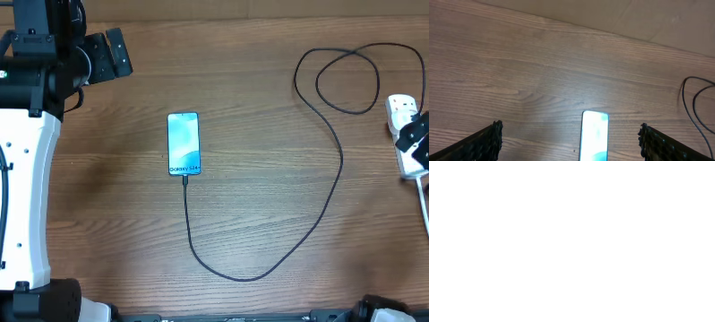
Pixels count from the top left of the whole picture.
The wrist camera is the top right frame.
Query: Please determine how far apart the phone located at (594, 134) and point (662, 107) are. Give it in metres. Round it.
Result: Just about 0.24 m.
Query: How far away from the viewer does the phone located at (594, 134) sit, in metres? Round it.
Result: Around 0.39 m.
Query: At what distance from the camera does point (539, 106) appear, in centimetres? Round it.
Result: About 40 cm.
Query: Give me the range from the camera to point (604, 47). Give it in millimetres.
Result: Depth: 483 mm.
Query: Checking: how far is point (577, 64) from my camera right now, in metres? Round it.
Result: 0.45 m from the camera.
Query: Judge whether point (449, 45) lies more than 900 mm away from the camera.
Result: no
